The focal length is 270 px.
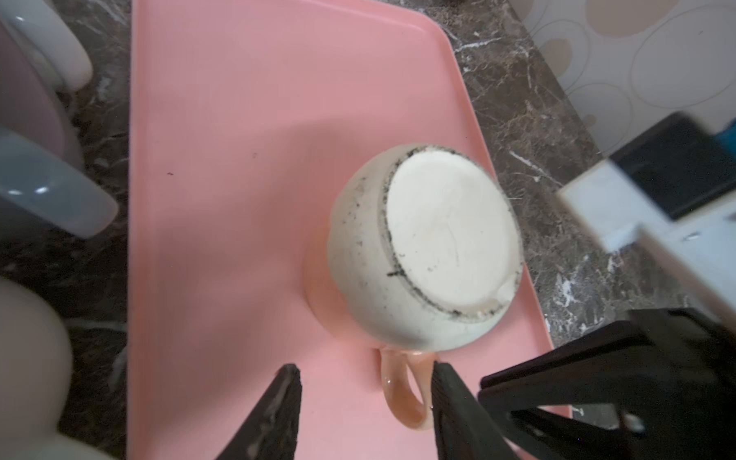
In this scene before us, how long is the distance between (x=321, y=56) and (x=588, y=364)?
0.849 ft

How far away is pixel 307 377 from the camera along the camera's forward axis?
158 mm

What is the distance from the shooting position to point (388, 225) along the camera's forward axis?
3.72 inches

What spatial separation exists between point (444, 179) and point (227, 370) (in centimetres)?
14.0

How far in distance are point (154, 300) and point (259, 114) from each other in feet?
0.415

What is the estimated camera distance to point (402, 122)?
24.4 cm

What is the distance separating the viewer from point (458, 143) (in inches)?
10.34

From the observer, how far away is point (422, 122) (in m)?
0.253

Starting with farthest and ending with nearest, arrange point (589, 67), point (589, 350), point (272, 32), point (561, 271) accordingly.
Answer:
1. point (589, 67)
2. point (561, 271)
3. point (272, 32)
4. point (589, 350)

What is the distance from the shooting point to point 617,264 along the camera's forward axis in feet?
1.035

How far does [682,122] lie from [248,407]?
0.706 ft

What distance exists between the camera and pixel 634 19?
1.196ft

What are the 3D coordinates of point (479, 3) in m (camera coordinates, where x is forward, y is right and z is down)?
(0.368, 0.151, -0.288)

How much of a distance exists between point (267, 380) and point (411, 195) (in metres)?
0.123

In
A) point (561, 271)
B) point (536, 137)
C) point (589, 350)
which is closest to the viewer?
point (589, 350)

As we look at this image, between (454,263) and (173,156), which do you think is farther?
(173,156)

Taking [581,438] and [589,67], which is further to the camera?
[589,67]

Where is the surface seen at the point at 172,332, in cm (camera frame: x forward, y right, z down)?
(14.0, -10.0, 4.9)

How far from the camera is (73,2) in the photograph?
16.8cm

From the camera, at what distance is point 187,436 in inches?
5.17

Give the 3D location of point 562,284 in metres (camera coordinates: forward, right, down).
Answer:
(0.269, 0.189, 0.049)

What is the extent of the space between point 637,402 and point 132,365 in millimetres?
205

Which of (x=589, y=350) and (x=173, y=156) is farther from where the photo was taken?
(x=173, y=156)
